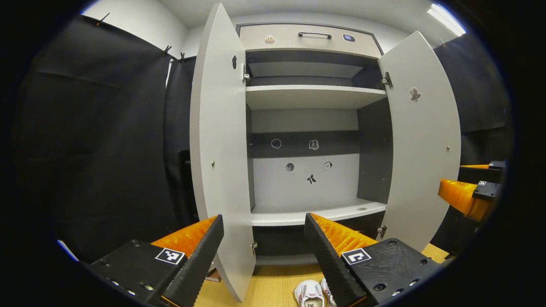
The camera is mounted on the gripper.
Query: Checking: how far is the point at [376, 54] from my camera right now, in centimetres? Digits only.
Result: 42.2
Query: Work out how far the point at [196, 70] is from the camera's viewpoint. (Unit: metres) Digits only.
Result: 0.165
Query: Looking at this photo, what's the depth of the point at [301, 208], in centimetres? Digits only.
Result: 64.9
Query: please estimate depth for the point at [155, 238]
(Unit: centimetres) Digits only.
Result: 65.3
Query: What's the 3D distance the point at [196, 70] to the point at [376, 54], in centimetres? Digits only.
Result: 63.6
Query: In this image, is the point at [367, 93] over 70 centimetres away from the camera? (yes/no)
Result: No
